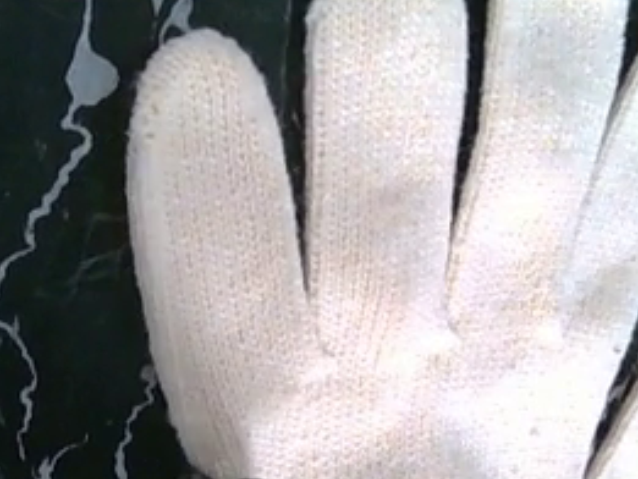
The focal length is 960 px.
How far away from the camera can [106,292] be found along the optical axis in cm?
13.2

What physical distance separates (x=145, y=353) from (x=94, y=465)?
18 millimetres

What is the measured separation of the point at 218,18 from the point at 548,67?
0.197 ft

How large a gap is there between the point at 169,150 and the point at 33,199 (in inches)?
0.75

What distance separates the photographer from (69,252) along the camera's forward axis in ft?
0.418

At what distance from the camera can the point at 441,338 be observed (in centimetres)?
16.6

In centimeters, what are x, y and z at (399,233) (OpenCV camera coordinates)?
(1.2, -0.1, 15.5)

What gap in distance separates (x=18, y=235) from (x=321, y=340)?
52mm

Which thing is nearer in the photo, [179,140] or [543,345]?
[179,140]

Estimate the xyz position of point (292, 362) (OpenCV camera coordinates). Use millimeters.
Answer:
(-4, 19, 148)

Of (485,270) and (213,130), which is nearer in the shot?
(213,130)

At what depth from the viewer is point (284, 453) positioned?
14.9cm

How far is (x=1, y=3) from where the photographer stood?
116 millimetres

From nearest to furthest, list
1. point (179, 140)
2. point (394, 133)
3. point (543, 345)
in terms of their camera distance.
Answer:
point (179, 140) → point (394, 133) → point (543, 345)

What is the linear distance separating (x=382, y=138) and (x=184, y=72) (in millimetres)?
35

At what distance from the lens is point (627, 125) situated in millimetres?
183

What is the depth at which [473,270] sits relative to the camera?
0.168m

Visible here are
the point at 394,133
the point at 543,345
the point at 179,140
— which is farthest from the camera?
the point at 543,345

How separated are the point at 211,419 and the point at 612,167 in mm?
90

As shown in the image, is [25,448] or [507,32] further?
[507,32]

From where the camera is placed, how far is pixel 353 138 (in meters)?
0.147

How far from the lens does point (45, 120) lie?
0.122 metres

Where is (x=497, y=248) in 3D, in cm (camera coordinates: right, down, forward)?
(3.0, 0.2, 17.0)
